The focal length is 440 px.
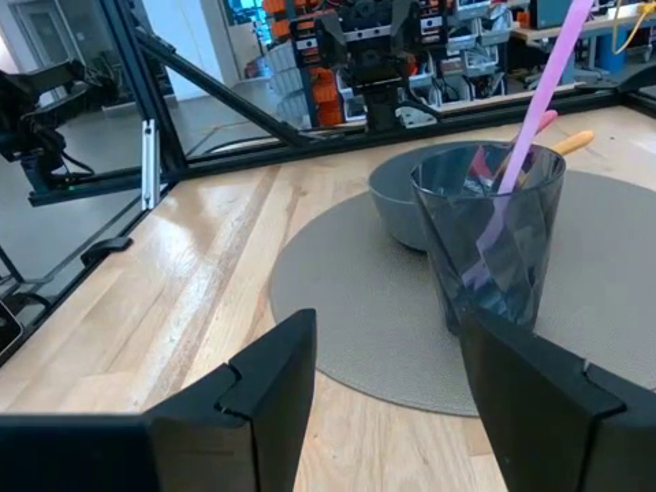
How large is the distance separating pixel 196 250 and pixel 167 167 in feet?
1.043

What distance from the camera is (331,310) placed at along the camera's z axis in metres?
0.363

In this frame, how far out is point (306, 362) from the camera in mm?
89

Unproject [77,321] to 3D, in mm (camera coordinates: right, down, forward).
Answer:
(-241, 73, 433)

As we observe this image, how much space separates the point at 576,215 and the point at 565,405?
1.338 feet

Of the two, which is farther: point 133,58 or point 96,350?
point 133,58

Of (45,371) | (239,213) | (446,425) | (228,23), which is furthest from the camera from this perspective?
(228,23)

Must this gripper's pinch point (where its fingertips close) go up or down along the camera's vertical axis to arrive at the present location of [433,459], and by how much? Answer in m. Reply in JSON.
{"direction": "down", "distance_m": 0.095}

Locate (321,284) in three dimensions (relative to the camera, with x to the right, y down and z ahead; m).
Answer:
(-0.005, 0.035, 0.398)

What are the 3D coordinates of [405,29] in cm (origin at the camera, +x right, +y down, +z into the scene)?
(8.9, -24.9, 50.1)

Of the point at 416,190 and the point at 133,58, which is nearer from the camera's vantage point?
the point at 416,190

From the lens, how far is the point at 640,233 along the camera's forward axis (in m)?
0.363

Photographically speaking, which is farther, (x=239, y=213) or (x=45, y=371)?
(x=239, y=213)

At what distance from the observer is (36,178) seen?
799 mm

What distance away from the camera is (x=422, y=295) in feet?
1.158

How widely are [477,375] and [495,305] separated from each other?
0.588 feet

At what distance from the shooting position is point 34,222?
3.319m

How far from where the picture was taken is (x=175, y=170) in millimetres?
777

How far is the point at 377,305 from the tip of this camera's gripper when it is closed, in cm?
25.0

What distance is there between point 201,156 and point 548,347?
0.788 meters

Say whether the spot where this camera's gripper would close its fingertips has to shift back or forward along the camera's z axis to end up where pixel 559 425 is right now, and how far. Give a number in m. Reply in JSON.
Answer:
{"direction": "back", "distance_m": 0.045}

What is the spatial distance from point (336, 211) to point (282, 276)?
0.138 meters

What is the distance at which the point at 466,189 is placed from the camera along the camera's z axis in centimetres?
30.0

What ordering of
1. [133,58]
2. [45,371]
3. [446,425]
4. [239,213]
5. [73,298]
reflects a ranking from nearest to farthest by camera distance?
[446,425]
[45,371]
[73,298]
[239,213]
[133,58]

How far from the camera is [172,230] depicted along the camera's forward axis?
0.589 meters

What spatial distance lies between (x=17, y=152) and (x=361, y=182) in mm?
611

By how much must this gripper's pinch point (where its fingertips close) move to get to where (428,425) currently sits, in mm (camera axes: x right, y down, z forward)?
(43, 84, 141)
